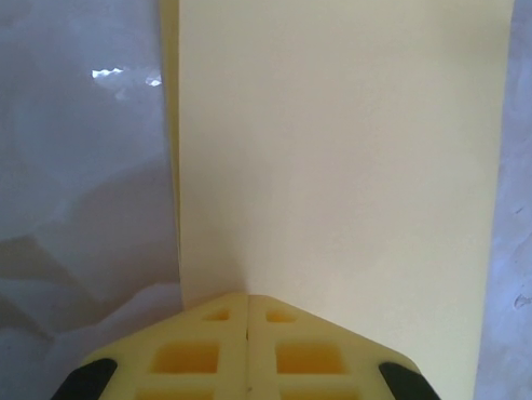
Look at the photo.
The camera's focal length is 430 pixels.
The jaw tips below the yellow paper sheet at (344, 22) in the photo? Yes.
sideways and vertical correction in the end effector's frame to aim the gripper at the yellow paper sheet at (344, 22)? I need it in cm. It's 2.0 cm right and 5.9 cm up.
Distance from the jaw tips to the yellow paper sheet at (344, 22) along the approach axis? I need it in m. Approx. 0.025 m.
